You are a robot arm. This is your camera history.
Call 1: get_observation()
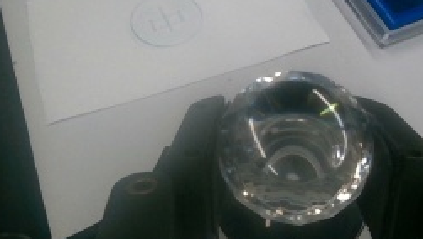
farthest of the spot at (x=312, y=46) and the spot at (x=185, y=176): spot at (x=312, y=46)
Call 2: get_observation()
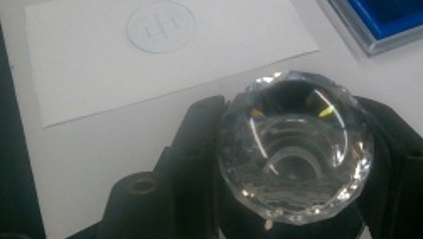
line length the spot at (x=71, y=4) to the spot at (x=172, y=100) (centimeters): 9
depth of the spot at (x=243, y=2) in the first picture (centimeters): 21
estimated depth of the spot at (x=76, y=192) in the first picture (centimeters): 17
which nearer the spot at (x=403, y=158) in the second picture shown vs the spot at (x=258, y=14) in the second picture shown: spot at (x=403, y=158) in the second picture shown
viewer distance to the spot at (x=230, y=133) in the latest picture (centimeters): 9
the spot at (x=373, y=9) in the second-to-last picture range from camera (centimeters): 19
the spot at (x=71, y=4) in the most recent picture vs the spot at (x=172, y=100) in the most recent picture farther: spot at (x=71, y=4) in the most recent picture
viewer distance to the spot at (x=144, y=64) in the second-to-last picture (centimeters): 19
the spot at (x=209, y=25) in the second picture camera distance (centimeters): 21
